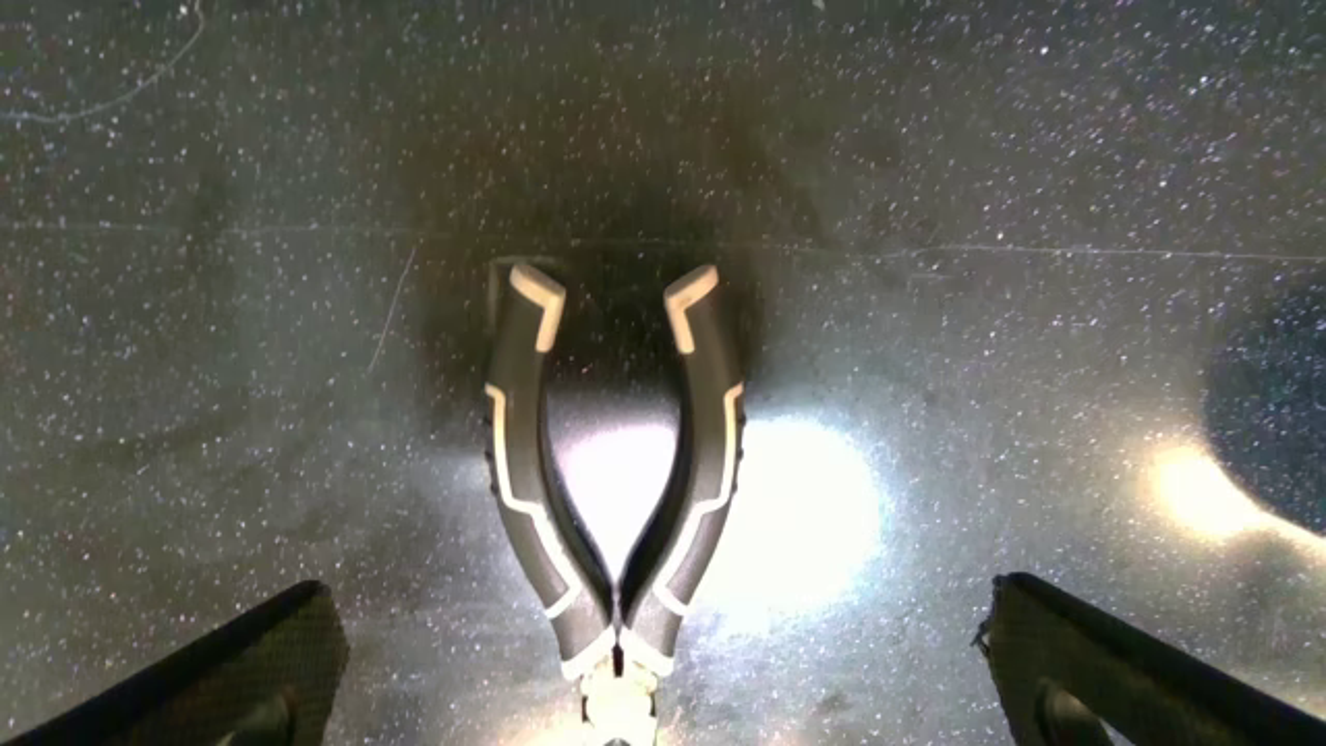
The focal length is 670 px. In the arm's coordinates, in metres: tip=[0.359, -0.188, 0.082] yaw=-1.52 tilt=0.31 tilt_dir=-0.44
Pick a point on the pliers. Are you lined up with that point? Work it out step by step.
Pliers: pixel (711, 467)
Where the gripper would land: (625, 468)
Error right in the image ≈ 0.018 m
Error up in the image ≈ 0.004 m
Image right, in the arm's axes = (cos(yaw), sin(yaw)) = (cos(-1.52), sin(-1.52)) = (0.051, -0.999)
Image up, in the arm's axes = (-sin(yaw), cos(yaw)) = (0.999, 0.051)
Move = error right × image right + error up × image up = 0.018 × (0.051, -0.999) + 0.004 × (0.999, 0.051) = (0.005, -0.018) m
Target = tip + move = (0.359, -0.188) + (0.005, -0.018) = (0.364, -0.206) m
Distance to move = √(0.005² + (-0.018)²) = 0.019 m
Lined up (within 0.02 m)? 0.019 < 0.02, so yes
